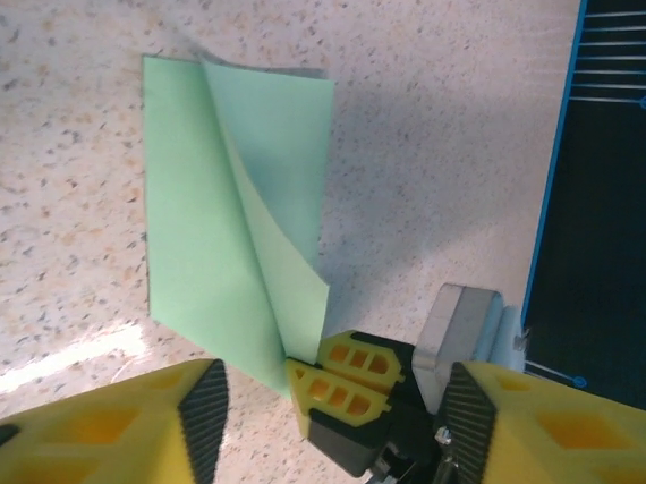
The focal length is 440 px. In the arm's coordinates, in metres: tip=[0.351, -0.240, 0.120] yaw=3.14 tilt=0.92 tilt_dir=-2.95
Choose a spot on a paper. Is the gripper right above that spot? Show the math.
Paper: at (236, 287)
Going straight down, the gripper lands at: (101, 256)
Error right in the image ≈ 0.058 m
Error up in the image ≈ -0.035 m
Image right, in the arm's axes = (cos(yaw), sin(yaw)) = (cos(3.14), sin(3.14)) = (-1.000, 0.002)
Image up, in the arm's axes = (-sin(yaw), cos(yaw)) = (-0.002, -1.000)
Move = error right · image right + error up · image up = 0.058 · (-1.000, 0.002) + (-0.035) · (-0.002, -1.000) = (-0.058, 0.035) m
New position = tip + move = (0.351, -0.240) + (-0.058, 0.035) = (0.293, -0.205) m
Length of the move = √((-0.058)² + 0.035²) = 0.068 m
Lined up (within 0.02 m)? 0.068 ≥ 0.02, so no
